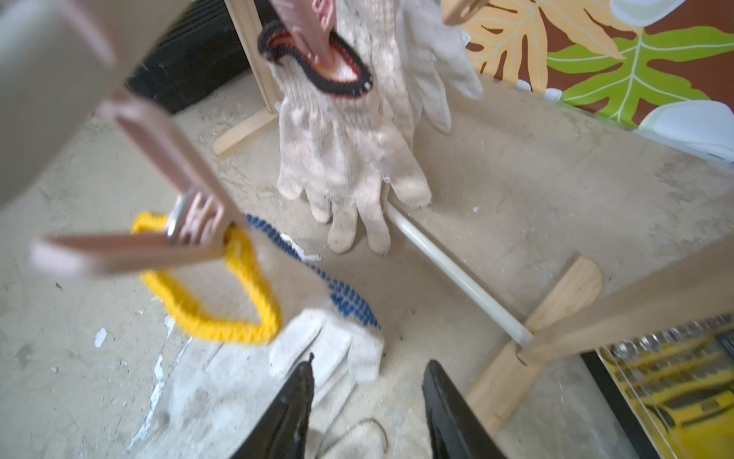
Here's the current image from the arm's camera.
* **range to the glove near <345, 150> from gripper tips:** 14 centimeters.
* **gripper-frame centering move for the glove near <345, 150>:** 2 centimeters to the left, then 5 centimeters up.
